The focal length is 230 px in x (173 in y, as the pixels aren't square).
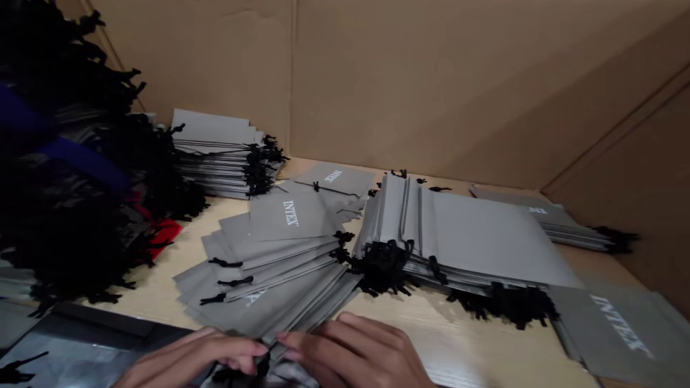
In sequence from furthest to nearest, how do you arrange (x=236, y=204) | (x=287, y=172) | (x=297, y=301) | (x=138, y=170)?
(x=287, y=172)
(x=236, y=204)
(x=138, y=170)
(x=297, y=301)

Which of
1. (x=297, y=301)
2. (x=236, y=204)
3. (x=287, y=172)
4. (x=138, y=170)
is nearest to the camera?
(x=297, y=301)

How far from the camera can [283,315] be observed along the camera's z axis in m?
0.225

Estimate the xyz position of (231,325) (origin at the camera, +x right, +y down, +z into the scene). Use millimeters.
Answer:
(-132, 204, 225)

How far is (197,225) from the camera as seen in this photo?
372mm

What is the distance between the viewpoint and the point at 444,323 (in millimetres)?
294

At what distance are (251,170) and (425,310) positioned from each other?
1.408 ft

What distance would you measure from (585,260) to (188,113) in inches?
34.91

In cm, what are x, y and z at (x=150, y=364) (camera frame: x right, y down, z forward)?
(-14.0, 16.4, 12.6)

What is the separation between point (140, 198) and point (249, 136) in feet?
1.107

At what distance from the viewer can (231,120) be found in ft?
1.836

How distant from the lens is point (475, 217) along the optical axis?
0.352 meters

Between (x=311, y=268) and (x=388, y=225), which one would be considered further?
(x=311, y=268)

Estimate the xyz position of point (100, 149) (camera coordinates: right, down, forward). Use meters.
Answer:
(-0.281, -0.070, 0.229)

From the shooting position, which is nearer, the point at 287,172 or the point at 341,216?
the point at 341,216

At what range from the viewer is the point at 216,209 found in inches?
16.58

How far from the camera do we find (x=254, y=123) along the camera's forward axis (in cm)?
63.7

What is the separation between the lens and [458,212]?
36.0cm

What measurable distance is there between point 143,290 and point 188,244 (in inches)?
4.00

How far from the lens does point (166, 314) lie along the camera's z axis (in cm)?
23.0

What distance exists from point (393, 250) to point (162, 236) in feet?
1.214

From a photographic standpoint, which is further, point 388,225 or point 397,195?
point 397,195

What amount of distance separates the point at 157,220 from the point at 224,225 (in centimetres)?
10.5
